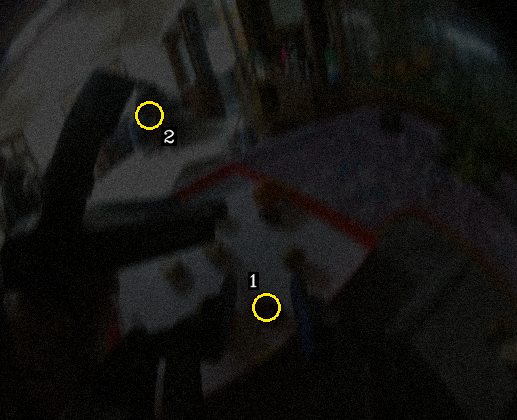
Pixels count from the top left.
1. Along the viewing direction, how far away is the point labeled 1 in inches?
6.0
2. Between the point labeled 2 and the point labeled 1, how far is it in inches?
125.6
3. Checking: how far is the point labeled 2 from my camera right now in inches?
88.8
